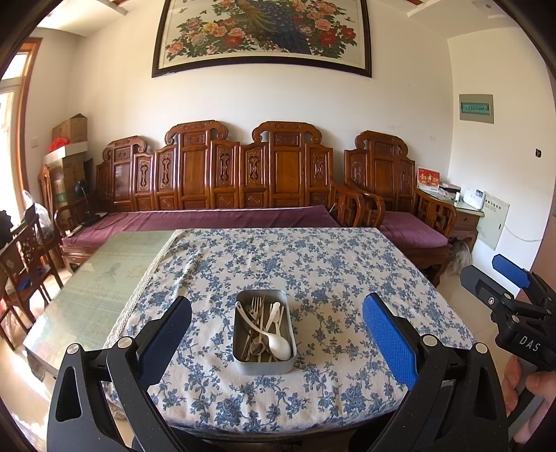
direct distance the white plastic spoon at (278, 342)–the carved wooden sofa at (226, 181): 134.6 cm
measured distance the floral cloth at (330, 278) to the grey metal tin at (242, 365): 40.7 cm
camera-nearest of the floral cloth at (330, 278) and the grey metal tin at (242, 365): The grey metal tin
